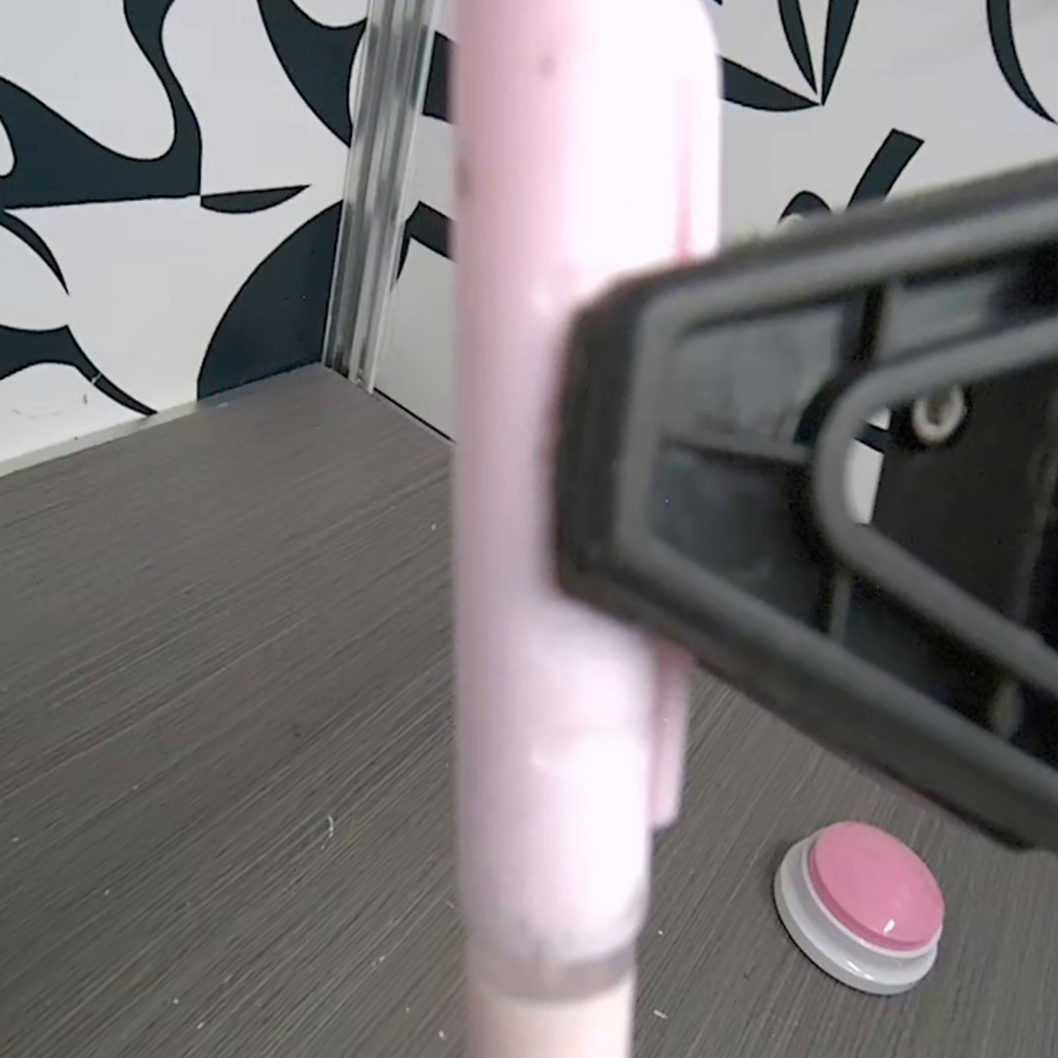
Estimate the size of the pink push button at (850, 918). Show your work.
Actual span ≈ 7.8 cm
Endpoints: (810, 959), (914, 855)
Span in the image = sqrt((914 - 810)^2 + (959 - 855)^2) = 147 px
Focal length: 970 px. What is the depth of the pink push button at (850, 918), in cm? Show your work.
Distance from the camera = focal length * actual span / span in the image = 970 * 7.8 / 147 = 51.5 cm
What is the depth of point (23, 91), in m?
0.531
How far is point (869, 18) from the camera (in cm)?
55.4
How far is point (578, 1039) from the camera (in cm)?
6.3
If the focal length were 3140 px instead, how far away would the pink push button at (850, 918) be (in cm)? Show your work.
Distance from the camera = focal length * actual span / span in the image = 3140 * 7.8 / 147 = 166.6 cm
